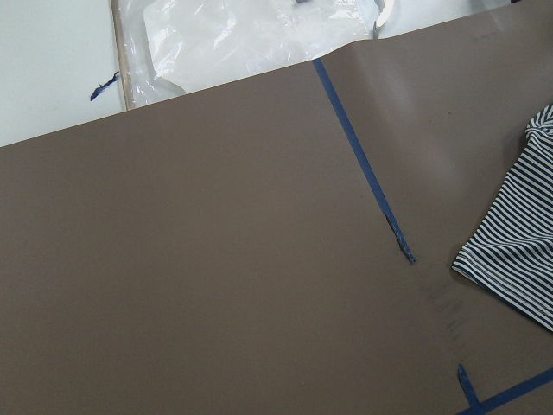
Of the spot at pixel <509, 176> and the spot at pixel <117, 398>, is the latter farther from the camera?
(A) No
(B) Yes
A

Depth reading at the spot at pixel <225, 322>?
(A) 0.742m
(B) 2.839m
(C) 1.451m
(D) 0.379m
D

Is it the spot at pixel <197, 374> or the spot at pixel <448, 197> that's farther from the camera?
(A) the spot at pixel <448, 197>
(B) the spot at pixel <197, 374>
A

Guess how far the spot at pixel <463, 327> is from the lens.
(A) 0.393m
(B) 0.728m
A

